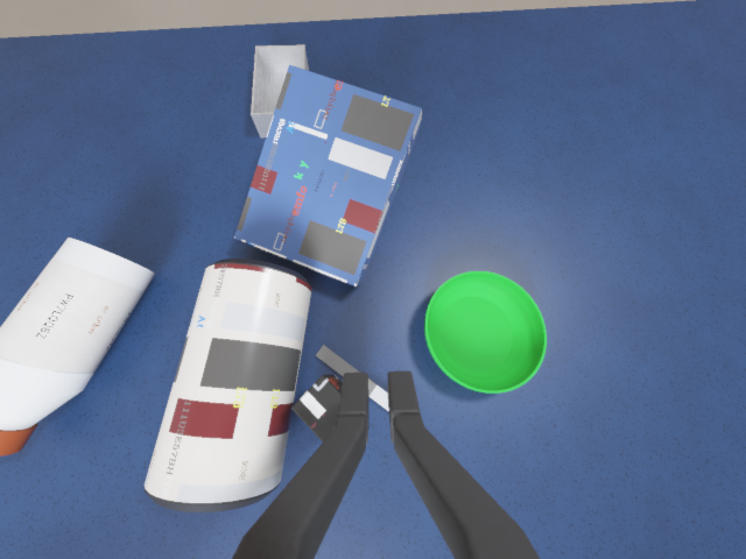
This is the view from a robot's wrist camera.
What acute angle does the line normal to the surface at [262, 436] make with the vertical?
~51 degrees.
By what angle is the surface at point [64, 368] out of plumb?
~23 degrees.
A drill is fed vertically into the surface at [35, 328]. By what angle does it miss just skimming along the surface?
~73 degrees.
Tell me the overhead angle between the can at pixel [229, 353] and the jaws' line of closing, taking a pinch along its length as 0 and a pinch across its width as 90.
~83 degrees.
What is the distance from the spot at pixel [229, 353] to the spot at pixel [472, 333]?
~162mm.
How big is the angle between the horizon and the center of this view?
~72 degrees.
